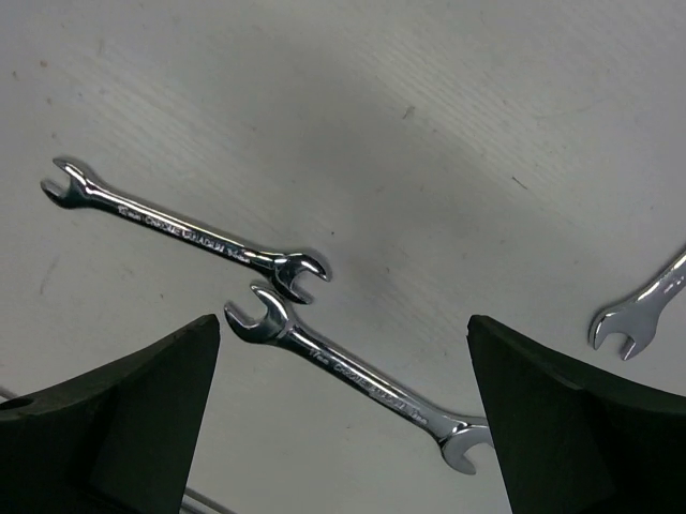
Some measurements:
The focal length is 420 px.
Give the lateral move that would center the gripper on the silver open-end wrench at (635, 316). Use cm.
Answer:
15 centimetres right
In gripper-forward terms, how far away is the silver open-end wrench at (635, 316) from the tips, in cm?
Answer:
around 4 centimetres
